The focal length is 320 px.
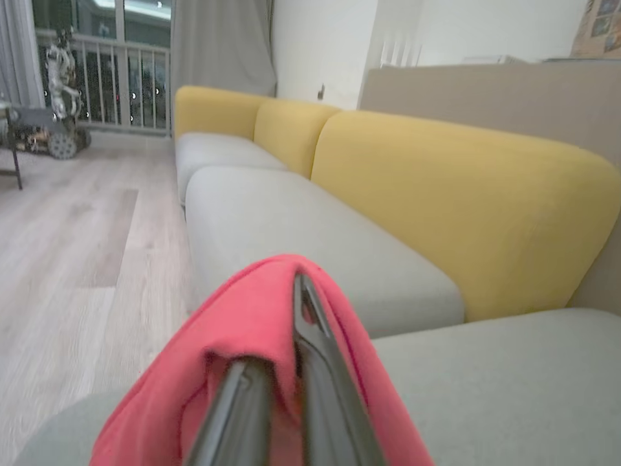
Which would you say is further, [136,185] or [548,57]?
[136,185]

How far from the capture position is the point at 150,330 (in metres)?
0.926

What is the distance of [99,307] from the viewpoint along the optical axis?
0.973 m

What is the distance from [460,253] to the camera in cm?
83.6

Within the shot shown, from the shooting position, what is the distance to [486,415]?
15.98 inches

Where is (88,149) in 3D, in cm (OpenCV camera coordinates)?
(-208.5, -78.3, 288.5)

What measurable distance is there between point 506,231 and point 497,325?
22.7 cm

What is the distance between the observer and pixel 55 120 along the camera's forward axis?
7.956 feet

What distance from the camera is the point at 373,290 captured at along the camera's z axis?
2.208 feet

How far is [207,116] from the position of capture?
8.180 ft

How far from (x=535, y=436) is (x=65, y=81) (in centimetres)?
338.8

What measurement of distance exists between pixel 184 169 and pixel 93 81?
240.0 cm

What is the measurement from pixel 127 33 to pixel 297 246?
11.438ft

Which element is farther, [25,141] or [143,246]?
[25,141]

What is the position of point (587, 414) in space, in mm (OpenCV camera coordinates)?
(359, 236, 437)

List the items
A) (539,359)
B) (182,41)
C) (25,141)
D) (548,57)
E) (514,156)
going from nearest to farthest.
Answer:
(539,359)
(514,156)
(548,57)
(25,141)
(182,41)

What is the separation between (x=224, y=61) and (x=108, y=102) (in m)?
1.278

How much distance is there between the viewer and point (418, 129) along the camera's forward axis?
1049 millimetres

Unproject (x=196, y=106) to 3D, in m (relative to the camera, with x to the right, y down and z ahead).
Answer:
(-0.886, -0.981, 2.455)

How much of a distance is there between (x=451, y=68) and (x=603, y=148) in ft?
2.091

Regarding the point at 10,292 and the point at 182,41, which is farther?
the point at 182,41

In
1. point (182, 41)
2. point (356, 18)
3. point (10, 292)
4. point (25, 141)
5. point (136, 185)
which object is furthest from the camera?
point (182, 41)

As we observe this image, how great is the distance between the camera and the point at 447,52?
1617 millimetres
